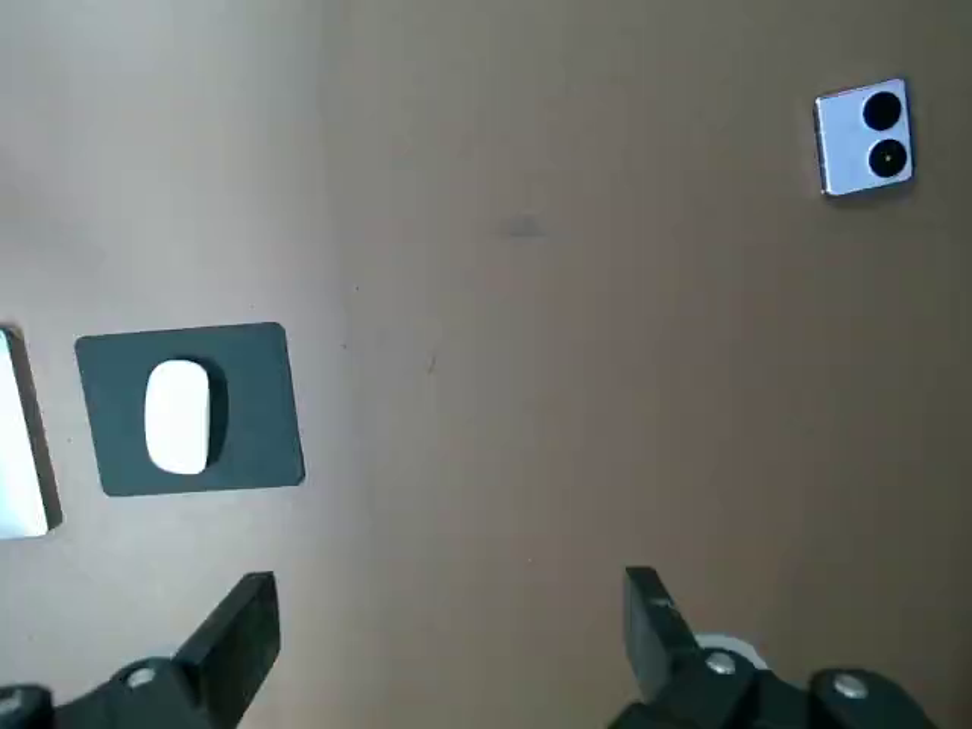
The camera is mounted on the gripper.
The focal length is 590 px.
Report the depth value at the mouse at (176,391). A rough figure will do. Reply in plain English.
The mouse at (176,391) has a depth from the camera of 55 cm.
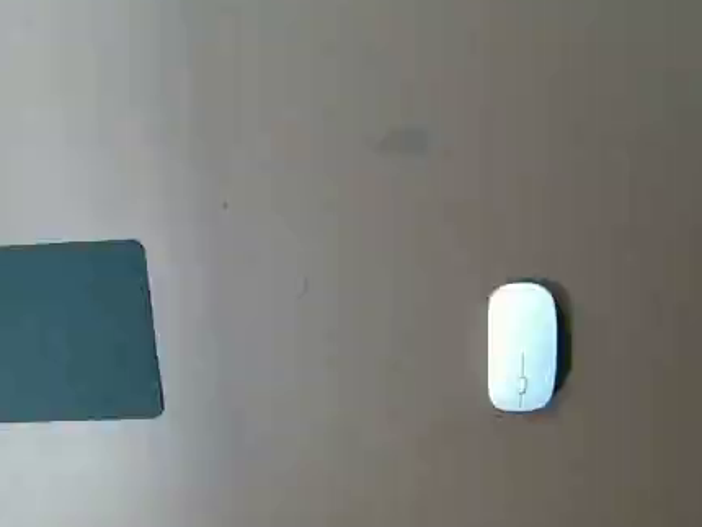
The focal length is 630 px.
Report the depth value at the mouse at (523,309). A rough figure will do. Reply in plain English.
The mouse at (523,309) has a depth from the camera of 53 cm.
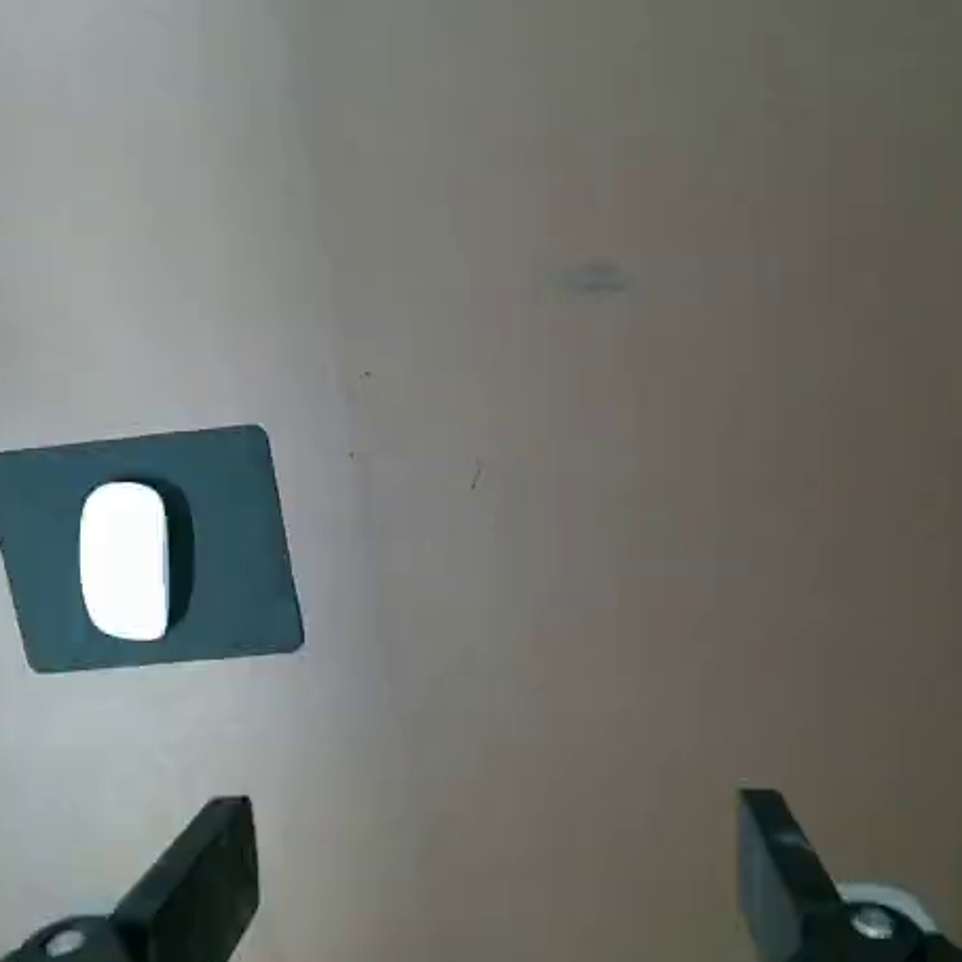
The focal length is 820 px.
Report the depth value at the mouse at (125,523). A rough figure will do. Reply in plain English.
The mouse at (125,523) has a depth from the camera of 55 cm.
